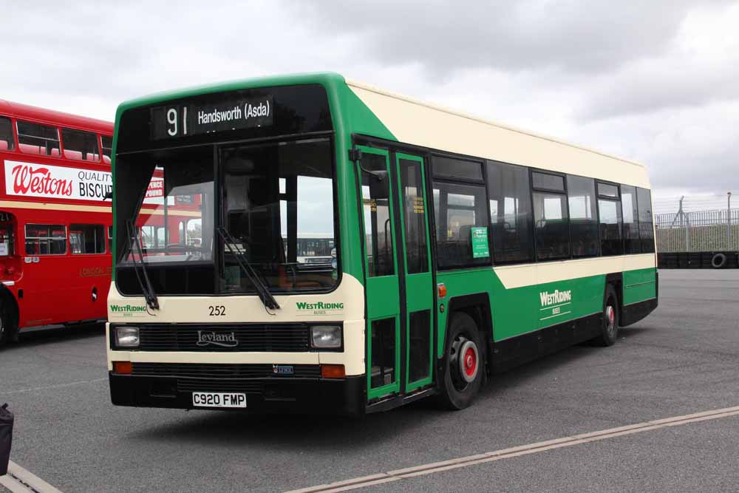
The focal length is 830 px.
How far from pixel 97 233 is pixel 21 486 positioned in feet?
38.4

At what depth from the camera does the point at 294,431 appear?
24.6 ft

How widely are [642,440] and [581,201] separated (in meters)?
5.74

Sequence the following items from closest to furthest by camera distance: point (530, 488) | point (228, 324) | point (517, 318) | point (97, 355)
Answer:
point (530, 488) < point (228, 324) < point (517, 318) < point (97, 355)

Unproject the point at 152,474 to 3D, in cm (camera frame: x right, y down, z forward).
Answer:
(-159, 167, 610)

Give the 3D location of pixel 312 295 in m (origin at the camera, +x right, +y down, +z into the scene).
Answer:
(-0.45, 0.38, 6.50)

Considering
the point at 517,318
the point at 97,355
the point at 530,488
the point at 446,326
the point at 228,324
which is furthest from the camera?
the point at 97,355

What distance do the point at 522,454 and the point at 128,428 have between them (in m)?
3.72

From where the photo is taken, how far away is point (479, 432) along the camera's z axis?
730 centimetres

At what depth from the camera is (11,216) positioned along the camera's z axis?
15.1 m

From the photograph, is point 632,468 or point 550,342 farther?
point 550,342

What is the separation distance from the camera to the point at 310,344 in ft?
21.3

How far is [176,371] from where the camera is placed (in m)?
6.91

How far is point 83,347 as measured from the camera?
15.1 m

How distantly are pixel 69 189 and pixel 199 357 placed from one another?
416 inches

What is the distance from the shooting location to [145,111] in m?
7.41

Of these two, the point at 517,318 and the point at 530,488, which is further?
the point at 517,318

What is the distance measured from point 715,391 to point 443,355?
3237mm

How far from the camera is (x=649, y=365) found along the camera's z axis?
36.1ft

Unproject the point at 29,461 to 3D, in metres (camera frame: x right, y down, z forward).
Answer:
(-2.70, 1.71, 6.61)

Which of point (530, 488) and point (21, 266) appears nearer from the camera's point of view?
point (530, 488)

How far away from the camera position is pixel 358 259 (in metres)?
6.57

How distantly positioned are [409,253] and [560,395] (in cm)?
279
